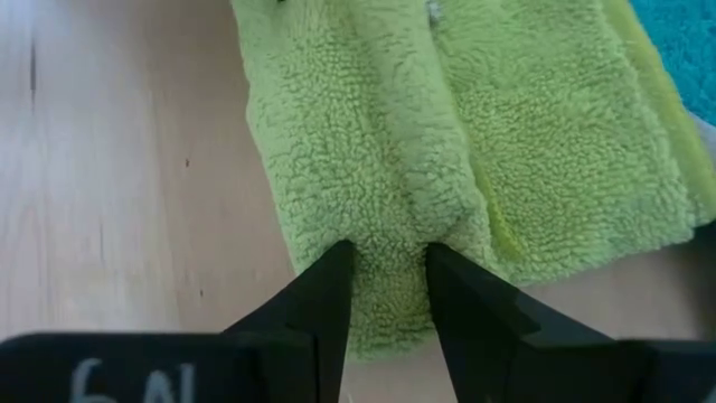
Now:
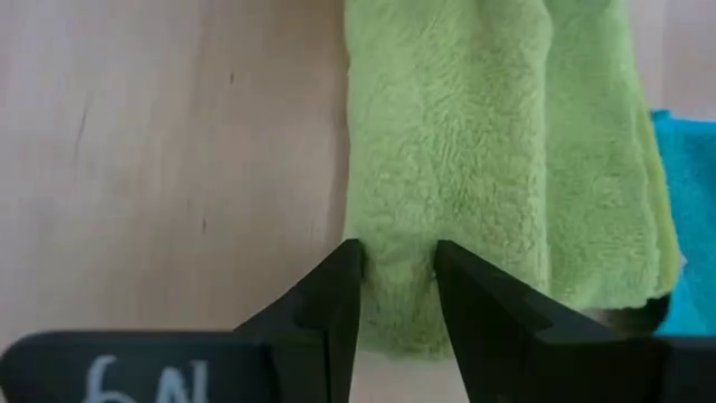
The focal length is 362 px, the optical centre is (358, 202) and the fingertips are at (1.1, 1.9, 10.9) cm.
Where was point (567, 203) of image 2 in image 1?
[543, 137]
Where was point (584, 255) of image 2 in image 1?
[579, 196]
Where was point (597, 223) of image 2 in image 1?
[587, 150]
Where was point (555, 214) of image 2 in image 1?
[535, 155]
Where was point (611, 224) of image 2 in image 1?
[604, 146]
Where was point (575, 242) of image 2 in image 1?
[564, 182]
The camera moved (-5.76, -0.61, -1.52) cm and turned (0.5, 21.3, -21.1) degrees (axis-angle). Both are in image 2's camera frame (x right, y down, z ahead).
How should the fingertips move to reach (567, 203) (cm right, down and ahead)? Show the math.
Same point in image 1: (543, 137)
Lens distortion: small
Without the rotation = (543, 137) rotated by (-0.5, -21.3, 21.1) degrees = (406, 187)
Disparity in x = 406 - 567 = -161 px
Pixels from centre = 406 - 358 = 48 px
Depth = (focal length * move right - pixels from centre * move ahead) / disparity = (362 * (-5.76) - 48 * (-1.52)) / (-161) = (-2085.12 - (-72.96)) / (-161) = -2012.16 / (-161) = 12.5 cm
Right of the camera = (x - centre x) * depth / focal length = (567 - 358) * 12.5 / 362 = 7.2 cm
Down from the camera = (y - centre y) * depth / focal length = (203 - 202) * 12.5 / 362 = 0.0 cm
Offset = (right, down, depth) - fingertips = (7.2, 0.0, 12.5) - (1.1, 1.9, 10.9) = (6.1, -1.9, 1.6) cm
Between the fingers? no
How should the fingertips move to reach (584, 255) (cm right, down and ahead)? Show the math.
Same point in image 1: (579, 196)
Lens distortion: small
Without the rotation = (579, 196) rotated by (-0.5, -21.3, 21.1) degrees = (414, 247)
Disparity in x = 414 - 584 = -170 px
Pixels from centre = 414 - 358 = 56 px
Depth = (focal length * move right - pixels from centre * move ahead) / disparity = (362 * (-5.76) - 56 * (-1.52)) / (-170) = (-2085.12 - (-85.12)) / (-170) = -2000 / (-170) = 11.8 cm
Right of the camera = (x - centre x) * depth / focal length = (584 - 358) * 11.8 / 362 = 7.4 cm
Down from the camera = (y - centre y) * depth / focal length = (255 - 202) * 11.8 / 362 = 1.7 cm
Offset = (right, down, depth) - fingertips = (7.4, 1.7, 11.8) - (1.1, 1.9, 10.9) = (6.3, -0.2, 0.9) cm
Between the fingers? no
